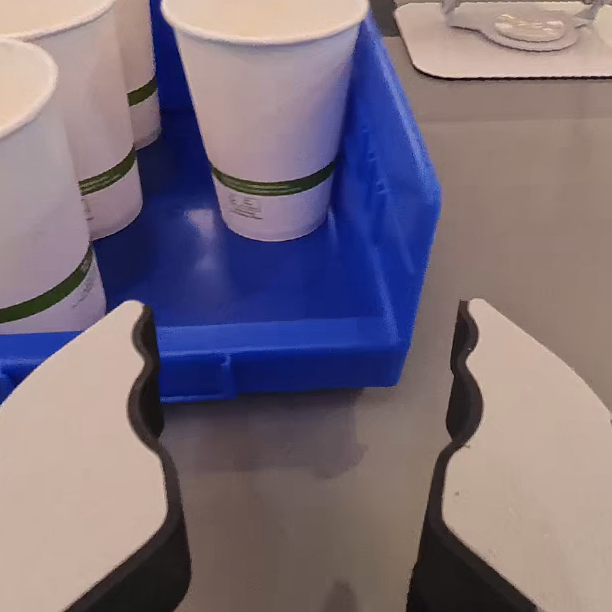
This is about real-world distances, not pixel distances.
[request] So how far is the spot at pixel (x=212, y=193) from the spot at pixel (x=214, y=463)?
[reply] about 181 mm
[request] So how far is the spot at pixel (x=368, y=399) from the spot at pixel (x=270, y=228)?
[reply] about 114 mm
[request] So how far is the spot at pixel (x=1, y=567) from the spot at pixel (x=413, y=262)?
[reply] about 141 mm
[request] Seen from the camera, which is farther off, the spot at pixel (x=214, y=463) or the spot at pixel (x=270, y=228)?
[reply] the spot at pixel (x=270, y=228)
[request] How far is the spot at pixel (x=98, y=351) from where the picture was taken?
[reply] about 105 mm
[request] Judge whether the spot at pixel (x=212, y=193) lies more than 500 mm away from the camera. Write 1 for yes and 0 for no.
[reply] 0
